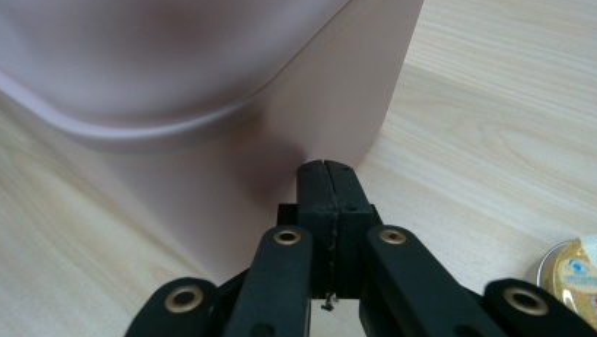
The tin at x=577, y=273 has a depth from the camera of 13.7 centimetres.
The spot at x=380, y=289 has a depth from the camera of 6.4 centimetres.
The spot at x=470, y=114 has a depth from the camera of 22.7 centimetres.
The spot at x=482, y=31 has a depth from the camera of 28.6 centimetres.
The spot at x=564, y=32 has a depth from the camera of 28.5 centimetres.
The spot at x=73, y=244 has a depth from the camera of 16.8 centimetres.
